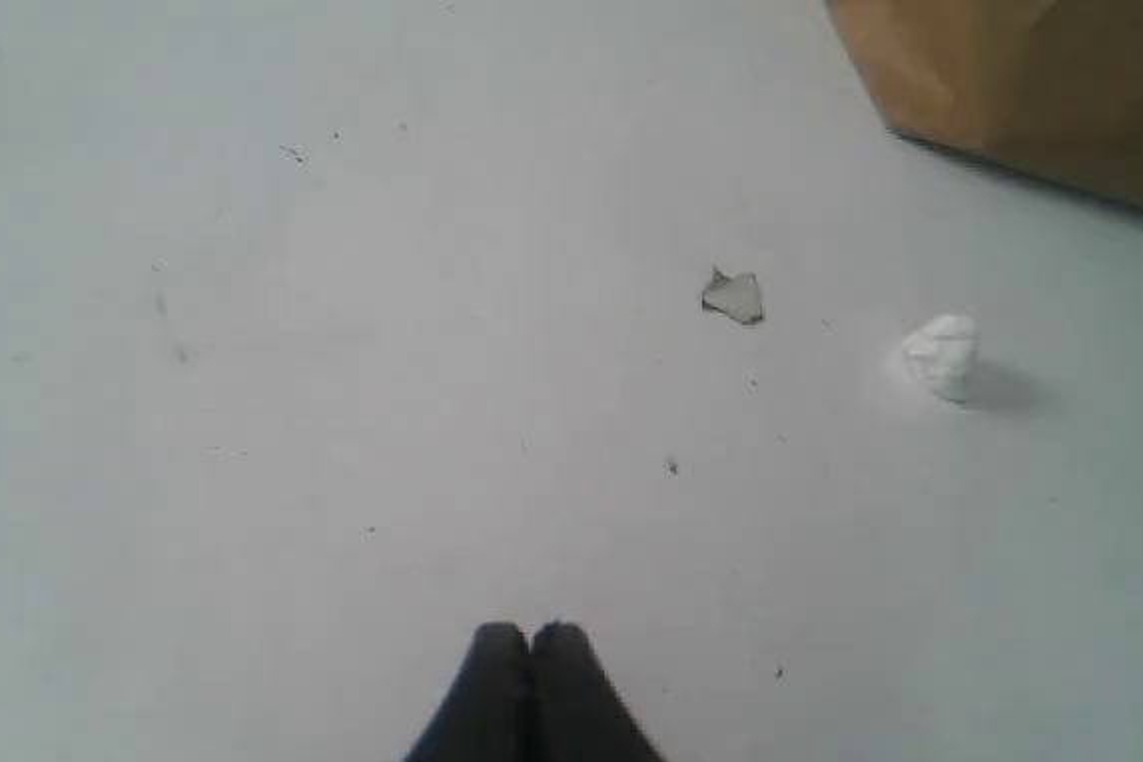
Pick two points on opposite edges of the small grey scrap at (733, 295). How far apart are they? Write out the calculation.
True span ≈ 1.9 cm
Endpoints: (703, 290), (762, 301)
Span in pixels = √((762 - 703)² + (301 - 290)²) = 60 px
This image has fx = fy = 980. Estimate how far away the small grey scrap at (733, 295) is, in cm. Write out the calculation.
Depth = focal length · true span / span in pixels = 980 · 1.9 / 60 = 31.0 cm
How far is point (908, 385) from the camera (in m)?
0.297
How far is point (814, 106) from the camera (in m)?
0.364
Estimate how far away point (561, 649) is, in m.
0.107
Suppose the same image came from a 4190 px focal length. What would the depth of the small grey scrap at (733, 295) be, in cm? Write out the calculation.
Depth = focal length · true span / span in pixels = 4190 · 1.9 / 60 = 132.7 cm
